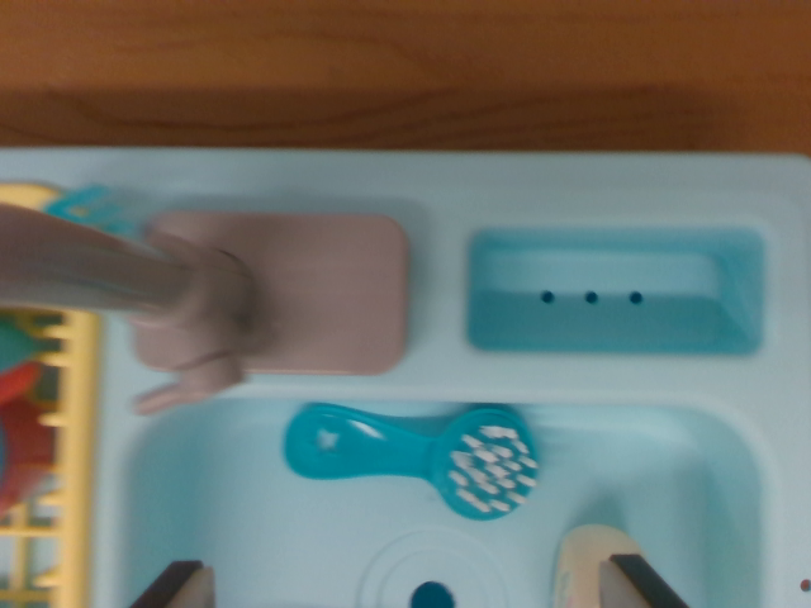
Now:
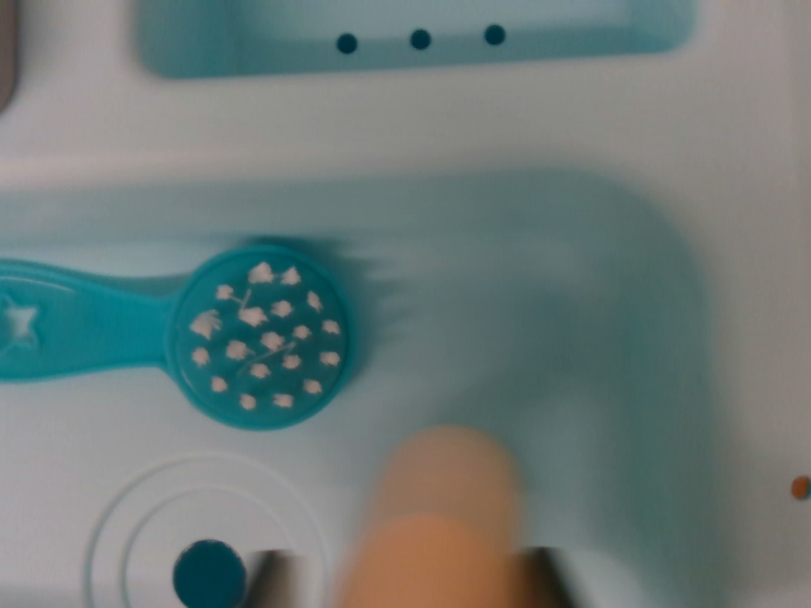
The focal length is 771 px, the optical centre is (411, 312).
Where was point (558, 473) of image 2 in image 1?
[656, 556]
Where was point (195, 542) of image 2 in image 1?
[426, 582]
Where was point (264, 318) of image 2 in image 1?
[493, 457]
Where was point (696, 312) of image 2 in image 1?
[755, 488]
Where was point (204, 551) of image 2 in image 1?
[430, 588]
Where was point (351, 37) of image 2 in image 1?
[550, 293]
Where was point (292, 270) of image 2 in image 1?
[512, 430]
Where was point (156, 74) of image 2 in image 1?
[474, 344]
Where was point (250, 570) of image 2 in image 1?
[458, 602]
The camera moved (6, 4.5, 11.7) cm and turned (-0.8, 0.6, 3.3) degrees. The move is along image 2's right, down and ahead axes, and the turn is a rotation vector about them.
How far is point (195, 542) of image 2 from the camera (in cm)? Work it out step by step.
In image 1: (426, 582)
Lens distortion: small
Corrected for the turn = (426, 582) rotated by (0.8, -0.6, -3.3) degrees = (433, 569)
Disparity in x = 433 - 195 = 238 px
Pixels from centre = 433 - 411 = 22 px
Depth = (focal length × move right - pixels from centre × move ahead) / disparity = (771 × 6 - 22 × 11.7) / 238 = (4626 - 257.4) / 238 = 4368.6 / 238 = 18.4 cm
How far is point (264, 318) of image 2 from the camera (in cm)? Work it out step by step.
In image 1: (493, 457)
Lens distortion: small
Corrected for the turn = (493, 457) rotated by (0.8, -0.6, -3.3) degrees = (493, 441)
Disparity in x = 493 - 264 = 229 px
Pixels from centre = 493 - 411 = 82 px
Depth = (focal length × move right - pixels from centre × move ahead) / disparity = (771 × 6 - 82 × 11.7) / 229 = (4626 - 959.4) / 229 = 3666.6 / 229 = 16.0 cm
